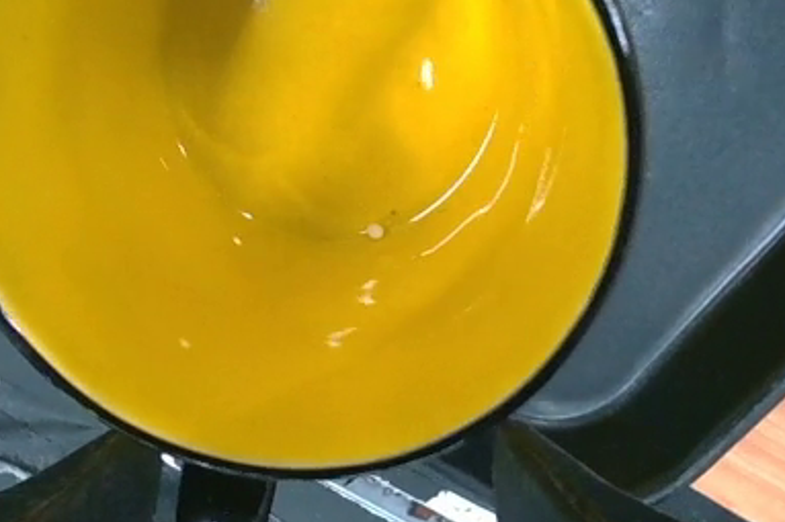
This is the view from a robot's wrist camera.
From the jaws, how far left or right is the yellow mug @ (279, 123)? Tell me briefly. 1.0 centimetres to the left, roughly.
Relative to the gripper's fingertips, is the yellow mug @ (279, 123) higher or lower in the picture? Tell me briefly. In the picture, the yellow mug @ (279, 123) appears higher than the gripper's fingertips.
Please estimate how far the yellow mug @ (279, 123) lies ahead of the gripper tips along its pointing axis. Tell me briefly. Around 6.1 centimetres forward.
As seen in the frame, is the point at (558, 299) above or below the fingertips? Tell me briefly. In the frame, the point at (558, 299) is above the fingertips.
